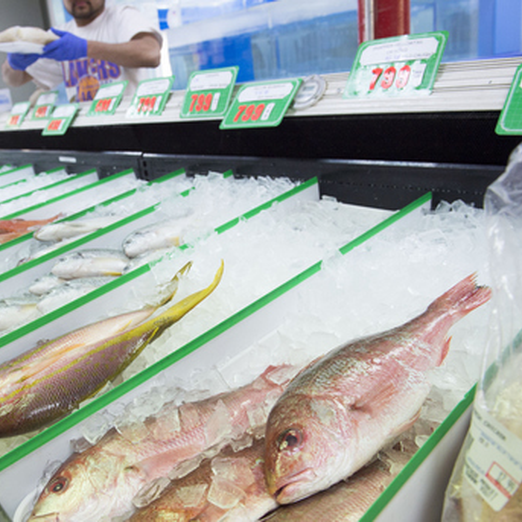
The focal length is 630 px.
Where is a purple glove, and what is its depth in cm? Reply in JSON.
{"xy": [66, 47], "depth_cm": 222.2}
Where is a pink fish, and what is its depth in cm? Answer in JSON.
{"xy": [359, 399], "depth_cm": 60.8}
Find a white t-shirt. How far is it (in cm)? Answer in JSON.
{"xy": [96, 69], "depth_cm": 283.1}
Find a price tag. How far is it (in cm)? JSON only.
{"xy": [496, 460], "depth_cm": 46.1}
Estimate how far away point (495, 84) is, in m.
0.942
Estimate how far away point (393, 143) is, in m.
1.159
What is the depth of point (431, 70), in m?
1.024
